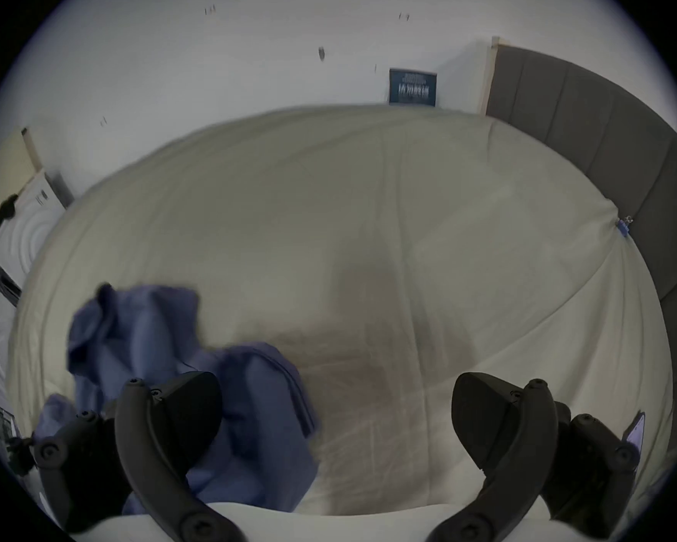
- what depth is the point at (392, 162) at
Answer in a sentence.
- It's 10.4 inches away.
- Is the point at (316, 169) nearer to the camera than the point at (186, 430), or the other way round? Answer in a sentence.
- Pretty sure it's the point at (186, 430).
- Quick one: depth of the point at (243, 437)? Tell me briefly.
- 3.9 inches from the camera.
